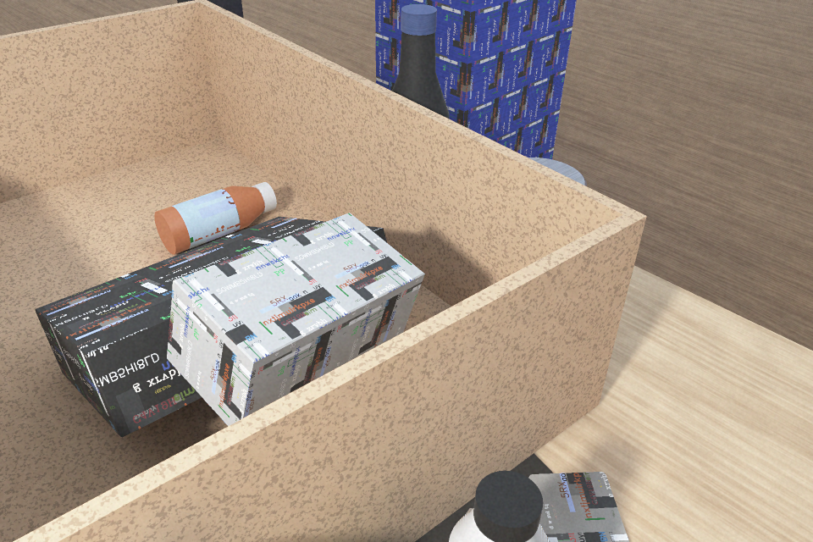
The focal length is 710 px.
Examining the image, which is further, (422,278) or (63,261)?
(63,261)

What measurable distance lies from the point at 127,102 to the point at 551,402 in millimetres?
593

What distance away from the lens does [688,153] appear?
232.1 centimetres

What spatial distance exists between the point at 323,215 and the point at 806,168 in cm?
204.3

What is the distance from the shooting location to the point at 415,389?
363mm

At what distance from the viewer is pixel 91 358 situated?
40.8 cm

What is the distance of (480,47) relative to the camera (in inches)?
64.22

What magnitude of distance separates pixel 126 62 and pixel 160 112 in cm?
7.1

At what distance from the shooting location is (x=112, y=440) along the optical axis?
504mm

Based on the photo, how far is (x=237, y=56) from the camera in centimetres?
77.6

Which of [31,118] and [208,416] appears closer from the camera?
[208,416]

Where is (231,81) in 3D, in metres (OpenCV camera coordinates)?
(-0.200, -0.217, 0.811)

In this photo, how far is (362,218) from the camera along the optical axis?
0.70 meters

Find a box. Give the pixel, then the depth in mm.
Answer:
(287, 314), 374 mm

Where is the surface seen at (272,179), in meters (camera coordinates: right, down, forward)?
(-0.154, -0.106, 0.815)

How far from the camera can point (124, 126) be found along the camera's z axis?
0.81m

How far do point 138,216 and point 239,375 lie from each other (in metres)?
0.45

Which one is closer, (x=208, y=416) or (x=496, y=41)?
(x=208, y=416)
